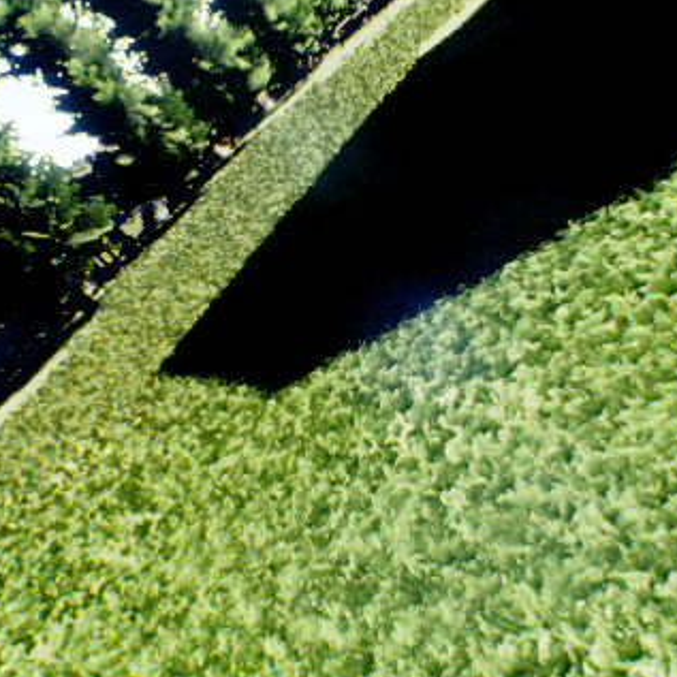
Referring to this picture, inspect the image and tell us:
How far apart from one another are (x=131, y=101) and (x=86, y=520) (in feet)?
68.4

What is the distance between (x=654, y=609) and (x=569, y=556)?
466mm

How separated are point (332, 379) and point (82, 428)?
5.16 m

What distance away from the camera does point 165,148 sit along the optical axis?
23685 mm

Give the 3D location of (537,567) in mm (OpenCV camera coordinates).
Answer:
(742, 824, 2673)

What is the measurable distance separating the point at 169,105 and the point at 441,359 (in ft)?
75.7

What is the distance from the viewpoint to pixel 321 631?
334cm

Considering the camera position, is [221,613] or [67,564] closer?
[221,613]

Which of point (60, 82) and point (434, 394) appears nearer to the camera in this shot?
point (434, 394)

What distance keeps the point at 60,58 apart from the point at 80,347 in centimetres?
1320

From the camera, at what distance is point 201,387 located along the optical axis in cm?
678

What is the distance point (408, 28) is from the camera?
20218 mm

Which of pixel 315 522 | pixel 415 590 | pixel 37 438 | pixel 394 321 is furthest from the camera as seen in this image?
pixel 37 438

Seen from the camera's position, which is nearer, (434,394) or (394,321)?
(434,394)

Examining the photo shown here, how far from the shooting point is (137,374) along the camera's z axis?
9.15m

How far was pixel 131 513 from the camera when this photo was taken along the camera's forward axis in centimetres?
586

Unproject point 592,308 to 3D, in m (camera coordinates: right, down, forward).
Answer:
(1.32, -0.17, 3.51)

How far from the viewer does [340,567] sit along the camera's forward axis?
3.43 meters

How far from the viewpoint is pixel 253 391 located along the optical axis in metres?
5.88

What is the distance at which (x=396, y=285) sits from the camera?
17.8 feet

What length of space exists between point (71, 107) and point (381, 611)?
24036 mm

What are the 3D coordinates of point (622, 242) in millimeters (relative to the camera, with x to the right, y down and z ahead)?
(1573, -544, 3684)

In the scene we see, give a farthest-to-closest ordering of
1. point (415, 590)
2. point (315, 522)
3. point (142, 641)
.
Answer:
point (142, 641) → point (315, 522) → point (415, 590)
